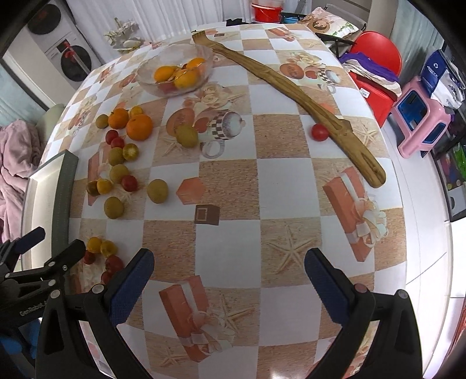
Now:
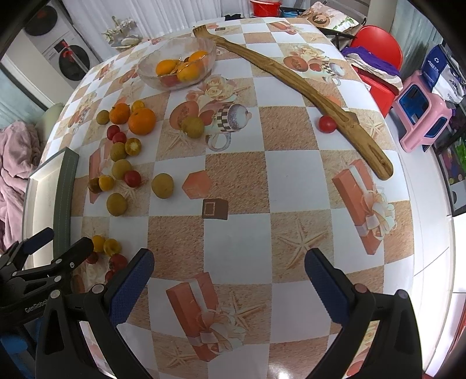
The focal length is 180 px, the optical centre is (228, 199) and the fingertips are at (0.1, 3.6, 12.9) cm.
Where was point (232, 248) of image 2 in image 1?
[223, 252]
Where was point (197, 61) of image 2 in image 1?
[194, 68]
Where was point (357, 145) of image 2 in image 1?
[349, 153]
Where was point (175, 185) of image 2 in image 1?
[170, 191]
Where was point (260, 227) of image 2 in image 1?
[250, 233]
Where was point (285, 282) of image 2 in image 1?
[274, 287]
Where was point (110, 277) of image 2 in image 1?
[106, 277]
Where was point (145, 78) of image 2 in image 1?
[144, 85]
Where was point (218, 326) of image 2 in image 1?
[209, 328]
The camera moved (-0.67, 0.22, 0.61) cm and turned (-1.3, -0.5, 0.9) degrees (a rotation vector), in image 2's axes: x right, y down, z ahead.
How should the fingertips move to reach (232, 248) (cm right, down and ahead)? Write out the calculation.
Same point in image 1: (223, 252)
Lens distortion: small
Without the rotation = (223, 252) rotated by (1.3, 0.5, -0.9) degrees = (225, 248)
Disparity in x = 225 − 232 = -7 px, too small to triangulate
Depth by eye ≈ 16.1 cm
Right of the camera = (x − centre x) × depth ÷ focal length = (232 − 228) × 16.1 ÷ 180 = 0.4 cm
Down from the camera = (y − centre y) × depth ÷ focal length = (248 − 199) × 16.1 ÷ 180 = 4.4 cm
From the fingertips = (right, down, depth) − fingertips = (0.4, 4.4, 16.1) − (0.1, 3.6, 12.9) = (0.3, 0.8, 3.2) cm
Would the fingertips close on that exact spot? no
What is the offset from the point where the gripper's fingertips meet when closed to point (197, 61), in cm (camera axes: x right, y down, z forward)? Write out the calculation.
Same point in image 1: (194, 68)
Lens distortion: too large to triangulate
Depth by eye ≈ 17.8 cm
Right of the camera ≈ -4.0 cm
Down from the camera ≈ -17.6 cm
From the fingertips = (right, down, depth) − fingertips = (-4.0, -17.6, 17.8) − (0.1, 3.6, 12.9) = (-4.1, -21.2, 4.9) cm
Would the fingertips close on that exact spot? no
